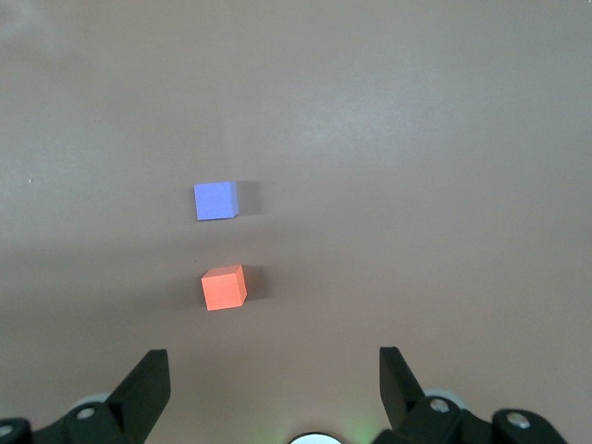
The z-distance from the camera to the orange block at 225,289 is 621 mm.
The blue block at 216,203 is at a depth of 598 mm.
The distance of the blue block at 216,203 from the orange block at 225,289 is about 150 mm.
